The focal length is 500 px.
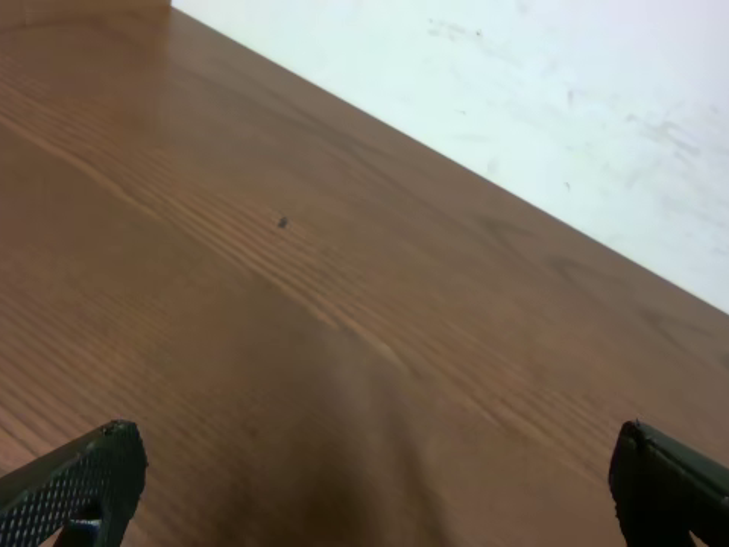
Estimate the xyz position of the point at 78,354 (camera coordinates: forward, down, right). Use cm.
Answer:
(28.6, 4.7, -16.7)

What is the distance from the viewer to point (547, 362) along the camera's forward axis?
16.50 inches

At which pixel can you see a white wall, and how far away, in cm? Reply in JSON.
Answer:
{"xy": [609, 105], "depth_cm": 53.3}

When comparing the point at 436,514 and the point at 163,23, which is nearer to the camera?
the point at 436,514

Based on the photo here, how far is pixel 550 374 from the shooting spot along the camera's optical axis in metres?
0.410

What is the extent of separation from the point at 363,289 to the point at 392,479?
0.158 m

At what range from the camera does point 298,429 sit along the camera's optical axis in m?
0.300

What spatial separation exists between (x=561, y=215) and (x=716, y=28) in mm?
239

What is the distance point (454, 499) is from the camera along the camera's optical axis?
30.1cm

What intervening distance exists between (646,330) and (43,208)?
555 mm

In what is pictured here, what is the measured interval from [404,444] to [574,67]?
442 mm

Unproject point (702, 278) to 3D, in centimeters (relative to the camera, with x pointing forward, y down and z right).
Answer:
(58.6, 0.7, 40.7)

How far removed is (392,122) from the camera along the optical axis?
25.35 inches

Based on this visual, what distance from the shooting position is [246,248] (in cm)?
39.5

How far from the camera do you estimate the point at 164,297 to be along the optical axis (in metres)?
0.336

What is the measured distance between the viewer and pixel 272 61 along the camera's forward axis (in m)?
0.667

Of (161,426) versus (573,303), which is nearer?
(161,426)

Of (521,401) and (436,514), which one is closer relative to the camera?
(436,514)
